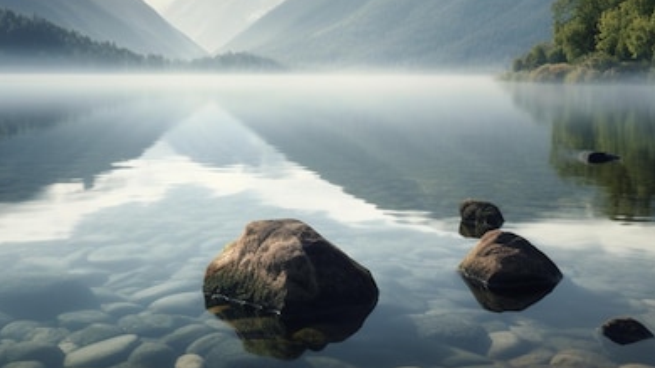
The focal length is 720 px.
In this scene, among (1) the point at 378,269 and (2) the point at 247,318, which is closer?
(2) the point at 247,318

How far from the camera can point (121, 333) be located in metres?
14.2

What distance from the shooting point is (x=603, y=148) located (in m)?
49.2

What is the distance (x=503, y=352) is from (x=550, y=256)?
8133 millimetres

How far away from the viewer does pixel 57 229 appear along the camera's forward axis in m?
24.1

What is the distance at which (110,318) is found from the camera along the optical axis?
15080mm

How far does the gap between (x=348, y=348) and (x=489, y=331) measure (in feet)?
9.67

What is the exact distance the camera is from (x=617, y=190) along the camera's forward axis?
3231 centimetres

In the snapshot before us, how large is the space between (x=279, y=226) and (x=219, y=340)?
393 centimetres

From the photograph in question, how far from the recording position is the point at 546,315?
15.8 meters

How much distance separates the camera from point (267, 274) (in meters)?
16.0

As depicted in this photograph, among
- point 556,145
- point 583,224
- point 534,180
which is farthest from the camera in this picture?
point 556,145

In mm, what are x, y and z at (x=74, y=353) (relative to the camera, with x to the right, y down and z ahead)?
(-4653, 3120, 13082)

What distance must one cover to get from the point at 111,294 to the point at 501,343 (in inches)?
346

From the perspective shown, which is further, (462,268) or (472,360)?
(462,268)

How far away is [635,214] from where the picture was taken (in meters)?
27.1

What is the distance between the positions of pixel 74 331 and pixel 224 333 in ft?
9.85

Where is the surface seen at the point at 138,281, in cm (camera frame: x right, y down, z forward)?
(-477, 246, 1796)

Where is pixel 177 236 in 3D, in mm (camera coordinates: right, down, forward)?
(-4957, 1714, 23480)

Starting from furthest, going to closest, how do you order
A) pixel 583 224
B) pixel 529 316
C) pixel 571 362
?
pixel 583 224
pixel 529 316
pixel 571 362

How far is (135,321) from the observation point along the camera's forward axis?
14.9 meters

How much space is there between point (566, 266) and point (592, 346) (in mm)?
6340

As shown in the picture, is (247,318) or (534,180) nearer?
(247,318)
